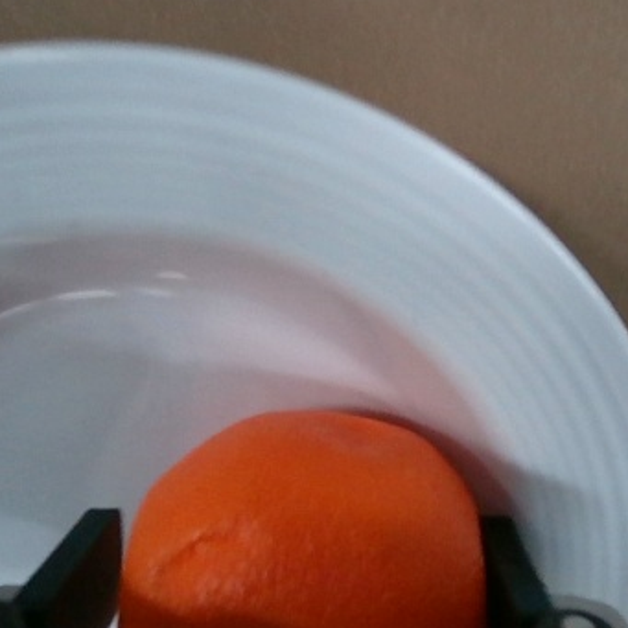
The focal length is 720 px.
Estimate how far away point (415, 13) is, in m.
0.13
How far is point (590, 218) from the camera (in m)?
0.14
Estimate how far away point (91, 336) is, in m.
0.15
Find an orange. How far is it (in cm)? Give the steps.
Pixel: (304, 575)
Edge pixels: (124, 569), (483, 569)
Apparent size = 483 - 124 = 359 px
True size ≈ 6.2 cm
Distance from the camera = focal length × true size / apparent size = 720 × 6.2 / 359 = 12.4 cm
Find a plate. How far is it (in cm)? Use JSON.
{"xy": [41, 262], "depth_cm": 14.8}
